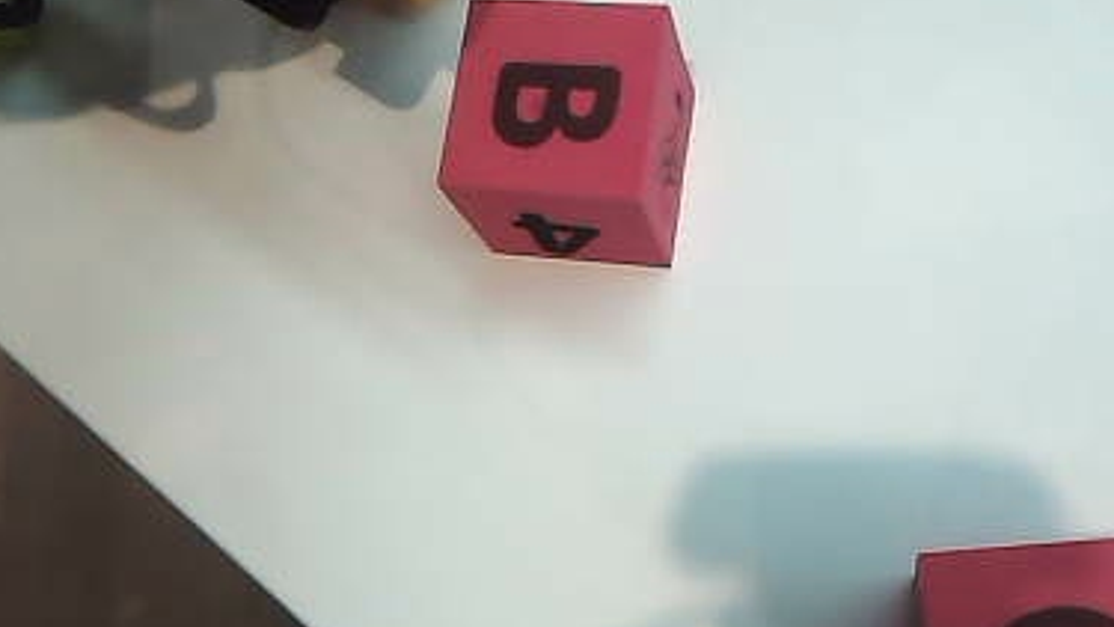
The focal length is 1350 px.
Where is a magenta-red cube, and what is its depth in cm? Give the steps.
Position in the image: (568, 126)
Opposite edges: (557, 257), (578, 5)
Size in the image = sqrt((578 - 557)^2 + (257 - 5)^2) = 253 px
Real size ≈ 6.5 cm
Depth = focal length * real size / size in the image = 1350 * 6.5 / 253 = 34.7 cm
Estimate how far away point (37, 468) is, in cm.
121.8
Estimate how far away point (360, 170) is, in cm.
38.8
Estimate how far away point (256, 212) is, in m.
0.392
